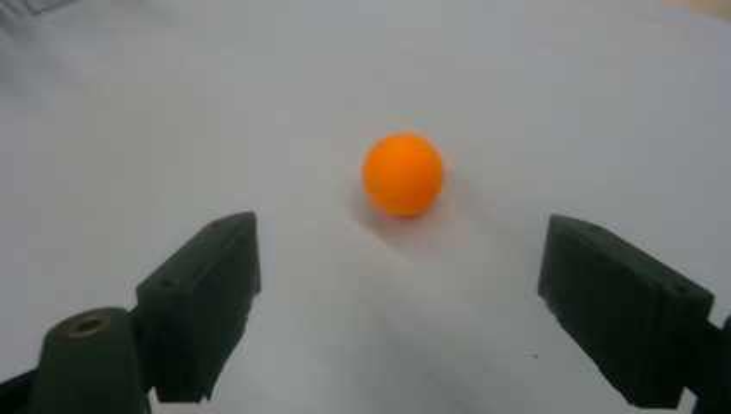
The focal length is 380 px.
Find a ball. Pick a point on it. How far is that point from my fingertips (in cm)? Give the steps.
Where the fingertips would meet: at (394, 228), depth ≈ 11.2 cm
Ball: at (402, 175), depth ≈ 17.4 cm
Forward = object depth - fingertip depth = 17.4 - 11.2 = 6.2 cm
Right of the fingertips ≈ 0.9 cm
Down from the fingertips ≈ -2.1 cm
Distance = sqrt(forward^2 + right^2 + down^2) = sqrt(6.2^2 + 0.9^2 + (-2.1)^2) = 6.6 cm
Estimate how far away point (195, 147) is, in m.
0.234
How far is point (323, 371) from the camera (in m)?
0.159
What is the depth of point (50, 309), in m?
0.176
